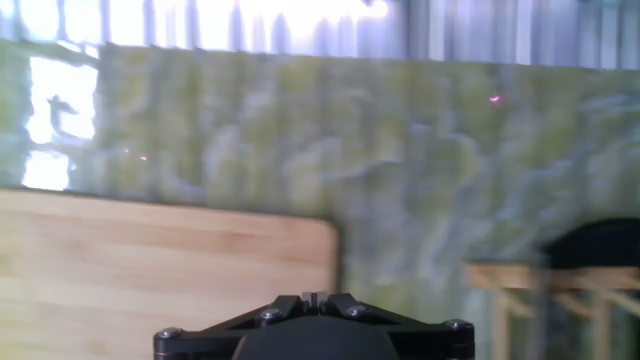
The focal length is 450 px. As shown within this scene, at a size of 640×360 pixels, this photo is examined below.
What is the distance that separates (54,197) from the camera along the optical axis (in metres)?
0.406

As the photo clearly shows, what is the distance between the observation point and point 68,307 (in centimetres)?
41.3

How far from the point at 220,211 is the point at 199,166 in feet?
0.156

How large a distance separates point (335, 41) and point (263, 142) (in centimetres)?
11.5

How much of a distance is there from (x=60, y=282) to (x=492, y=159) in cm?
41.2

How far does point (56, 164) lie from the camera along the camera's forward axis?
0.421 meters

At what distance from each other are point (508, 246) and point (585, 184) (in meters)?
0.092

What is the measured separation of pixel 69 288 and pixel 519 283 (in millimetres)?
409

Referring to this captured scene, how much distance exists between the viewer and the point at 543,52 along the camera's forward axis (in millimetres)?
418

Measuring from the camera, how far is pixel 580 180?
0.425 metres

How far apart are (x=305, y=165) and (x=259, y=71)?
9.7 centimetres

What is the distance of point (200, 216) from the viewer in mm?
409

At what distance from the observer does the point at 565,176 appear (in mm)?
425

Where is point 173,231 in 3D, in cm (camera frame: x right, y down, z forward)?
(-13.5, 5.0, 41.0)

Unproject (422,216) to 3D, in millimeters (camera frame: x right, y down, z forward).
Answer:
(94, 38, 427)

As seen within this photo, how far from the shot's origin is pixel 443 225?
1.404ft

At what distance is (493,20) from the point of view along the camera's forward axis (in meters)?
0.416

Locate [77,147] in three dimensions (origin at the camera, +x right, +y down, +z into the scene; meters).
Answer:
(-0.227, -0.026, 0.421)
